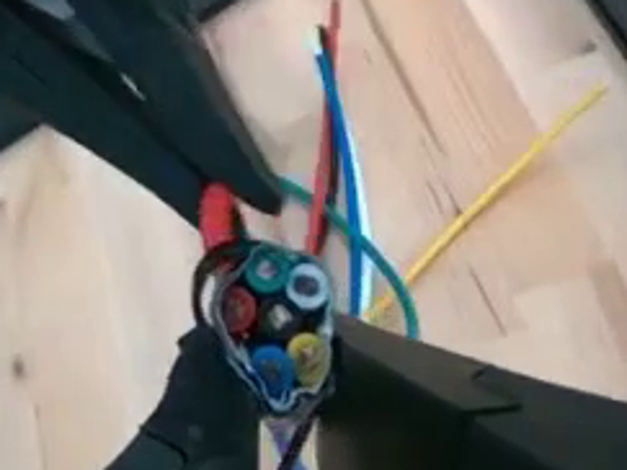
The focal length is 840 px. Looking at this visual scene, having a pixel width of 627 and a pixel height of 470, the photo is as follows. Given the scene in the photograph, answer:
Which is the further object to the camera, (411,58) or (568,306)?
(411,58)

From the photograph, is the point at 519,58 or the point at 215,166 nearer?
the point at 215,166

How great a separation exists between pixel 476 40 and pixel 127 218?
19.8cm

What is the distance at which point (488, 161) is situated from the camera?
15.90 inches

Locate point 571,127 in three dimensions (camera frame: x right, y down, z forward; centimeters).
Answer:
(11.8, -5.0, 40.6)

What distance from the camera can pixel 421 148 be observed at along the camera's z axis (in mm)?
413

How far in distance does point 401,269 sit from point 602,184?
0.317 feet

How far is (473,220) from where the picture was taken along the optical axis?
0.392 meters

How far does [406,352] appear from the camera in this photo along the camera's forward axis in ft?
0.284

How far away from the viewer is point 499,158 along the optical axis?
404 mm

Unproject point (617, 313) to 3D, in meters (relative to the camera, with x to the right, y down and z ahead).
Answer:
(0.123, 0.032, 0.365)

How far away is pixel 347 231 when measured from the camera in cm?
39.7

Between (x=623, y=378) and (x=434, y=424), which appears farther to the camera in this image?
(x=623, y=378)

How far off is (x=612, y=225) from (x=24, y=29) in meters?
0.301

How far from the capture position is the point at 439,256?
1.268ft

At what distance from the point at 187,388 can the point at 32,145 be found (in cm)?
39.6

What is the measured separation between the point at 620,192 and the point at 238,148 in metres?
0.283

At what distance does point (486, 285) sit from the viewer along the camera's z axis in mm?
378

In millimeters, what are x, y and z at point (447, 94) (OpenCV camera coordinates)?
(64, -70, 424)

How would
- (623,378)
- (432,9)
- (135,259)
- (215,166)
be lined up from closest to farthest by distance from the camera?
(215,166) → (623,378) → (135,259) → (432,9)

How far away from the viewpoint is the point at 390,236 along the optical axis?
0.394 m

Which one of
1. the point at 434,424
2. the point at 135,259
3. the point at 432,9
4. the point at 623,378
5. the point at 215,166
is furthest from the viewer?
the point at 432,9
